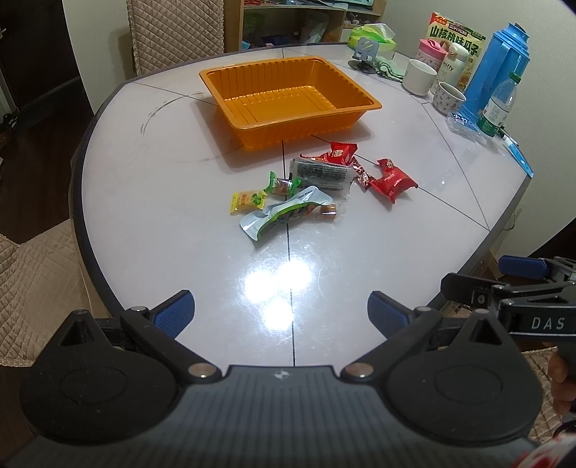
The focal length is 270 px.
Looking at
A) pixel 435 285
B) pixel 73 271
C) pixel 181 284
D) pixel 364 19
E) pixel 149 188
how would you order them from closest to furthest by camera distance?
pixel 181 284 < pixel 435 285 < pixel 149 188 < pixel 73 271 < pixel 364 19

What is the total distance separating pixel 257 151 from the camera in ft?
1.369

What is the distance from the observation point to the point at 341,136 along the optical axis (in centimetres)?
46.5

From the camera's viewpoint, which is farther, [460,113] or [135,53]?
[135,53]

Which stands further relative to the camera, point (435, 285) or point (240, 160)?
point (240, 160)

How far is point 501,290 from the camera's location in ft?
0.372

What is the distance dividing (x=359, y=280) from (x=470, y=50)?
0.862m

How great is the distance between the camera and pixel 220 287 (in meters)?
0.297

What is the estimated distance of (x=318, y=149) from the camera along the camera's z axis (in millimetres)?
436

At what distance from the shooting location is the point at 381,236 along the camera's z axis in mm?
359

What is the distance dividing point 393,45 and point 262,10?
985mm

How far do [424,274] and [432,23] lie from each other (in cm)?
81.2

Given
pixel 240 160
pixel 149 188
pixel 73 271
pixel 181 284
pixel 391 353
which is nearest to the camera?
pixel 391 353

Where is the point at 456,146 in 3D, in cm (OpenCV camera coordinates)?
(41.2, -19.3, 51.6)

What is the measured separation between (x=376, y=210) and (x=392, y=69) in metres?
0.551

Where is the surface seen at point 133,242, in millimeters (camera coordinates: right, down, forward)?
(-193, 19, 311)

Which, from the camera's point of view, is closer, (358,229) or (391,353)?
(391,353)

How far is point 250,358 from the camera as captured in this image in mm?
261

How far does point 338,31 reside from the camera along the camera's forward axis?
3.797 ft

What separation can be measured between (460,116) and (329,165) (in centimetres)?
49.2

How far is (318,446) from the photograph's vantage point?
1.44 inches

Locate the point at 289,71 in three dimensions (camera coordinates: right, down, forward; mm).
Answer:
(16, -333, 502)

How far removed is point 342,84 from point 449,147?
28.4 cm
